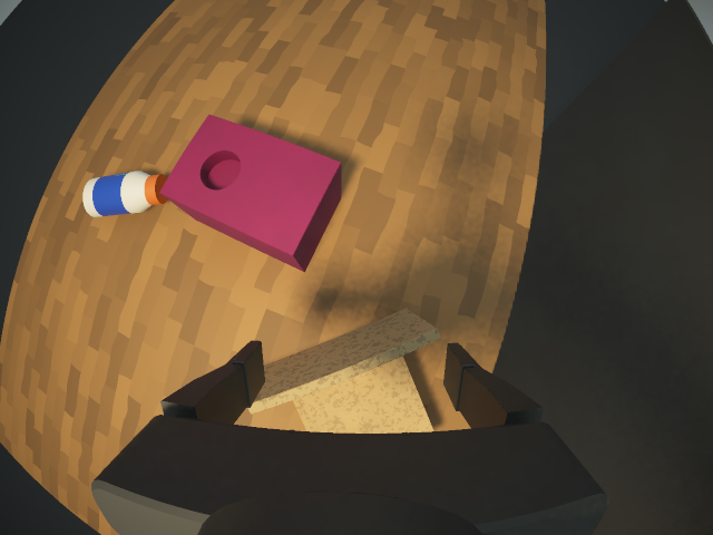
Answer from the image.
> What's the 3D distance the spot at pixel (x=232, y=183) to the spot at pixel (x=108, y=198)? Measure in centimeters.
about 15 cm
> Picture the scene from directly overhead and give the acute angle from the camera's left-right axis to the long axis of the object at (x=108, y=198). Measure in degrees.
about 1°
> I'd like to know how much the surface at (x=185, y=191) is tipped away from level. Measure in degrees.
about 0°
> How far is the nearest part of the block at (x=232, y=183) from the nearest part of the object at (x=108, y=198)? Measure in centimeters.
about 3 cm
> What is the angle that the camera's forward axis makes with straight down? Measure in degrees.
about 10°
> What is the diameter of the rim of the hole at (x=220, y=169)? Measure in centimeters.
about 3 cm
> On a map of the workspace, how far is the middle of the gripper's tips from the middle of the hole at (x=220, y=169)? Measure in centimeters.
about 17 cm
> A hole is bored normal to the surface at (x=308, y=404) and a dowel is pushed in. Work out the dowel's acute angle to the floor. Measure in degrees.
about 90°
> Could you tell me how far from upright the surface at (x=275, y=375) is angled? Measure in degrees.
about 15°
